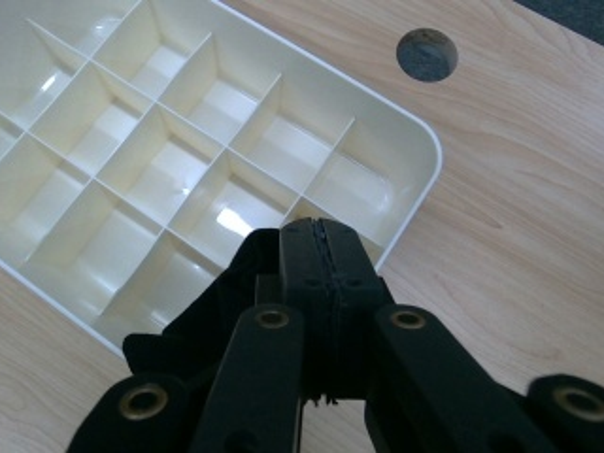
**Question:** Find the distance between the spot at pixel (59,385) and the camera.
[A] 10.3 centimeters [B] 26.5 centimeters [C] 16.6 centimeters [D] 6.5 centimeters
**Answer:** [B] 26.5 centimeters

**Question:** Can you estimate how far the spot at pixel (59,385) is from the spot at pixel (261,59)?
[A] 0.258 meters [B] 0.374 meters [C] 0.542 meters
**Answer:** [A] 0.258 meters

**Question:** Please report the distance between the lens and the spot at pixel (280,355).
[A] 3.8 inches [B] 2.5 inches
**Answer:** [B] 2.5 inches

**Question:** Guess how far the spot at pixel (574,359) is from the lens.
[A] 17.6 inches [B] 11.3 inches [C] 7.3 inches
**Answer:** [B] 11.3 inches

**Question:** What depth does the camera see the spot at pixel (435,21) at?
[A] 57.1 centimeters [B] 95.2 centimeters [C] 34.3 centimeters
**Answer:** [C] 34.3 centimeters

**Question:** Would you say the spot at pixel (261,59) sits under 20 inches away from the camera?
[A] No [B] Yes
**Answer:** [B] Yes

